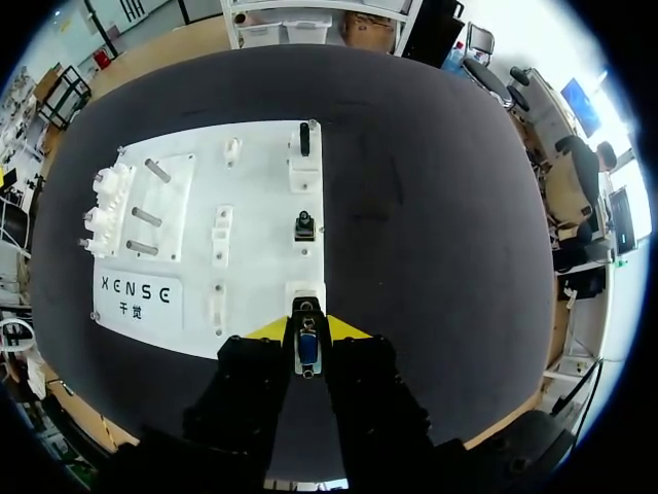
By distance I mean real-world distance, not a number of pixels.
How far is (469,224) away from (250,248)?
0.250m

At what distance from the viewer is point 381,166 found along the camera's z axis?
22.5cm

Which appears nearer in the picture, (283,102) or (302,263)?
(302,263)

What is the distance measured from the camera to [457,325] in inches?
7.71

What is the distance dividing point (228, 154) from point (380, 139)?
6.81 inches

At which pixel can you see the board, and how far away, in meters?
[257,210], 0.198 meters

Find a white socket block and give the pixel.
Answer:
[304, 288]

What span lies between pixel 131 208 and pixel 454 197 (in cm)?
39.4

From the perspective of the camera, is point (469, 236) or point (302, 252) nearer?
point (302, 252)

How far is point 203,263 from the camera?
18.4cm

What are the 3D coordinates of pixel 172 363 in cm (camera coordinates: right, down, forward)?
(-15.3, 13.1, 16.5)

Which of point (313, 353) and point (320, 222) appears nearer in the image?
point (313, 353)

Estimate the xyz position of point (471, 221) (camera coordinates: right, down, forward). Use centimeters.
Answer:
(19.2, -2.3, 22.1)

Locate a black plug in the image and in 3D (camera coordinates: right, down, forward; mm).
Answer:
(303, 225), at (-10, -12, 172)

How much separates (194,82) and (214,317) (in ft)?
1.140

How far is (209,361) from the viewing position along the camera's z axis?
6.71 inches

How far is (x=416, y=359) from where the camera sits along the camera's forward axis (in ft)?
0.612

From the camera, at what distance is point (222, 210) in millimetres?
195

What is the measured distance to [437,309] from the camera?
19.8cm

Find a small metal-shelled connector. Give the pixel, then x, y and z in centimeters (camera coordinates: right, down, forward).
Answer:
(305, 348), at (-0.6, 5.4, 10.0)

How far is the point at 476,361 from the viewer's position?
0.615ft
